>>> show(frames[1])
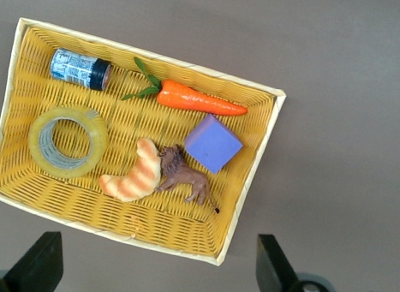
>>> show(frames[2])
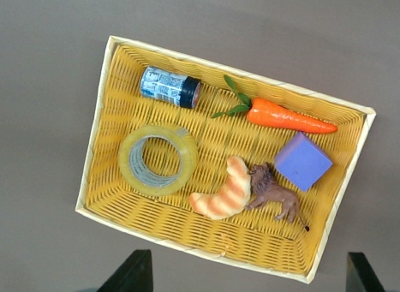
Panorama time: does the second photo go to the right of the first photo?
no
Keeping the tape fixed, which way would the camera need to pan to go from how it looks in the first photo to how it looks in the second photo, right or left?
left
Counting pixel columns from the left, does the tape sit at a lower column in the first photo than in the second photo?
yes
